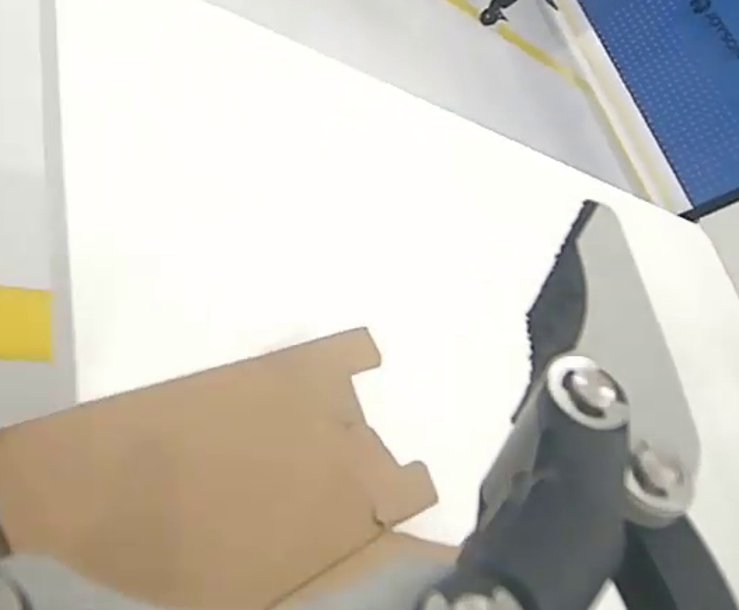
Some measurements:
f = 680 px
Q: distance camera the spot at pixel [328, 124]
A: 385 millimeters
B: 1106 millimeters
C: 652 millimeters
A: A: 385 millimeters
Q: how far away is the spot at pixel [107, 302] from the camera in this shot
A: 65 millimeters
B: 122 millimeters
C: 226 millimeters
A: C: 226 millimeters
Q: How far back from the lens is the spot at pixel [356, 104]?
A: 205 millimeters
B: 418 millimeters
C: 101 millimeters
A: B: 418 millimeters
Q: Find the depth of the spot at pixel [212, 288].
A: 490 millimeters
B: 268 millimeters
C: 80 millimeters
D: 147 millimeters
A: B: 268 millimeters
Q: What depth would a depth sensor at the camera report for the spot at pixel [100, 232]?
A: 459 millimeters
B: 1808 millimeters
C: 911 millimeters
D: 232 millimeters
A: D: 232 millimeters
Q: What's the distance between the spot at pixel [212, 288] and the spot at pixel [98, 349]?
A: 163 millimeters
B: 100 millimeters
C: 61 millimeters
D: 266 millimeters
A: C: 61 millimeters
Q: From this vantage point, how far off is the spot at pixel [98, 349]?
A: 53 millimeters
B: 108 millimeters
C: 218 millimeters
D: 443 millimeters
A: C: 218 millimeters
